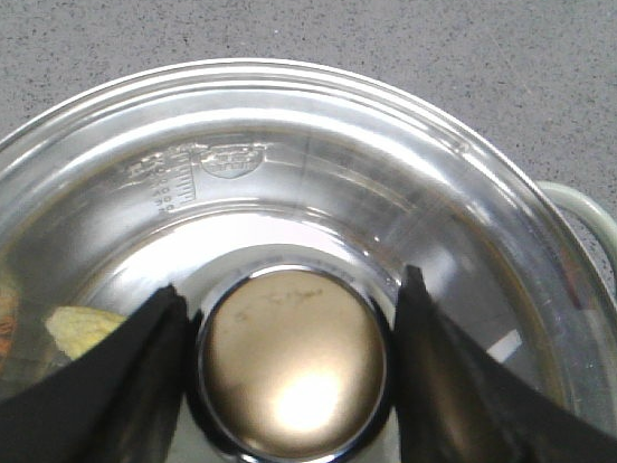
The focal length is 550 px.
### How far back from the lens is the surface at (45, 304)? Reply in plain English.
Relative to the camera, the surface at (45, 304) sits at a depth of 215 mm.

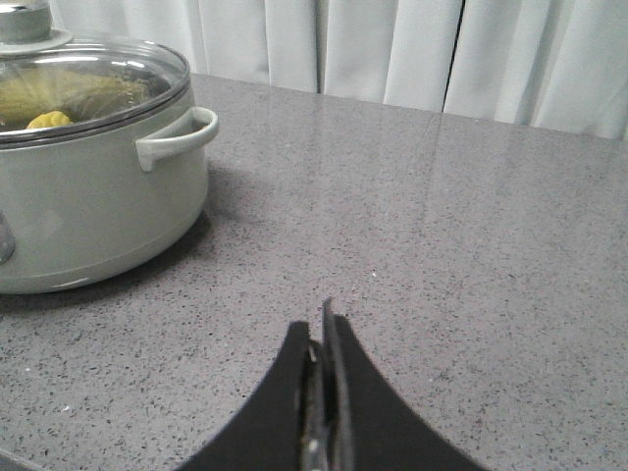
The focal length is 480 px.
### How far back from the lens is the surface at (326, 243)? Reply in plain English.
Relative to the camera, the surface at (326, 243) sits at a depth of 452 mm.

